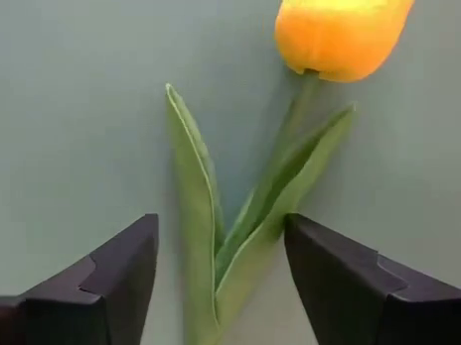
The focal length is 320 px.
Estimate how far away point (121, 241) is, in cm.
8.2
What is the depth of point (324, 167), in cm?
11.2
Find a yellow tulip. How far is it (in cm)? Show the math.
Position in the image: (336, 34)
Edge pixels: (276, 41), (396, 41)
Size in pixels = 396 - 276 = 120 px
True size: about 3.2 cm
Depth = focal length * true size / size in pixels = 320 * 3.2 / 120 = 8.5 cm
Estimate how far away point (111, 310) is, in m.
0.062
